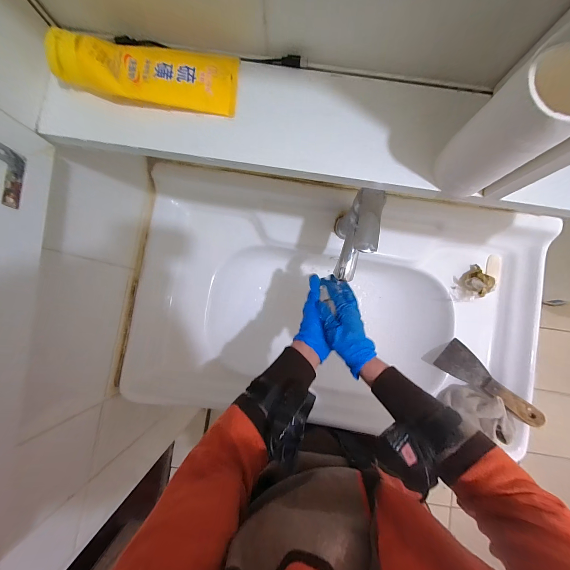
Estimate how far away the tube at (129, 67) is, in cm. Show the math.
Edges: (46, 57), (236, 89)
Actual size across the view ≈ 17.7 cm
Size in pixels = √((236 - 46)² + (89 - 57)²) = 193 px
Focal length ≈ 260 px
Depth = focal length × actual size / size in pixels = 260 × 17.7 / 193 = 23.8 cm
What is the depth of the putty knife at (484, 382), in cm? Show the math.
Edges: (442, 349), (543, 425)
Actual size across the view ≈ 25.5 cm
Size in pixels = √((543 - 442)² + (425 - 349)²) = 126 px
Depth = focal length × actual size / size in pixels = 260 × 25.5 / 126 = 52.6 cm
